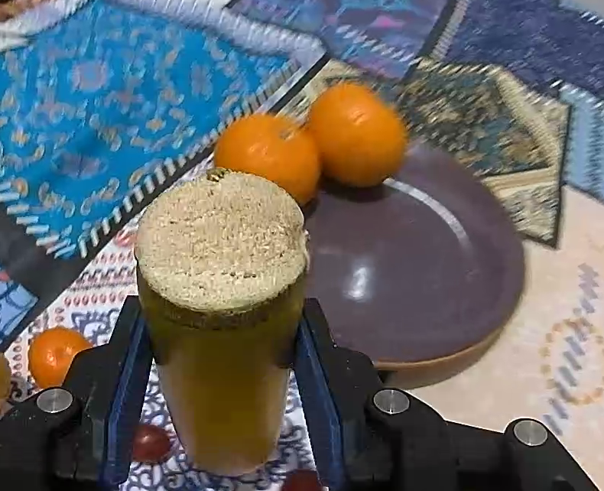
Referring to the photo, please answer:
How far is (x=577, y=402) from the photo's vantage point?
0.23 meters

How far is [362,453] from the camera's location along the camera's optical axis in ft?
0.24

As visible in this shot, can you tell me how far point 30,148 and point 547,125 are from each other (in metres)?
0.42

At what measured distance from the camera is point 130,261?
0.25 metres

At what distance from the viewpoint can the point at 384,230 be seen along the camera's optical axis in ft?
0.94

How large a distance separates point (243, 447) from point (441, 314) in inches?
5.67

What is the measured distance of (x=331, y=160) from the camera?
281 mm

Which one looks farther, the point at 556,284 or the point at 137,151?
the point at 137,151

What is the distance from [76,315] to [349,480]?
208mm

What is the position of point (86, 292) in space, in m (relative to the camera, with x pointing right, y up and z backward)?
(-0.117, -0.028, -0.241)

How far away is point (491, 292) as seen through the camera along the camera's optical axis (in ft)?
0.81

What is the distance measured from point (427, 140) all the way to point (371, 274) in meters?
0.14

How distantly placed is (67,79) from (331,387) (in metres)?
0.34

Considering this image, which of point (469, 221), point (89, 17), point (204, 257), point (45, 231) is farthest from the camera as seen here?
point (89, 17)

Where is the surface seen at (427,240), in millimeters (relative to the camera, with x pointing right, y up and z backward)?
(77, 2, -282)

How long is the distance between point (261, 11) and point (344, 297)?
0.33 metres

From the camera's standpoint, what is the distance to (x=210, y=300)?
0.08 m

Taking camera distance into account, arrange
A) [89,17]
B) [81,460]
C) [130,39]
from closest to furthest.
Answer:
[81,460]
[130,39]
[89,17]

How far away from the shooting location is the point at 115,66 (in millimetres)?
343

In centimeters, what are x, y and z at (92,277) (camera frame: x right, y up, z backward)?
(-11.6, -1.9, -24.7)

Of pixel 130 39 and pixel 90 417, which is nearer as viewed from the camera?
pixel 90 417

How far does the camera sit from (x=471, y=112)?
0.37 metres

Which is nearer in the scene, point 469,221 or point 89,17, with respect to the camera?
point 469,221
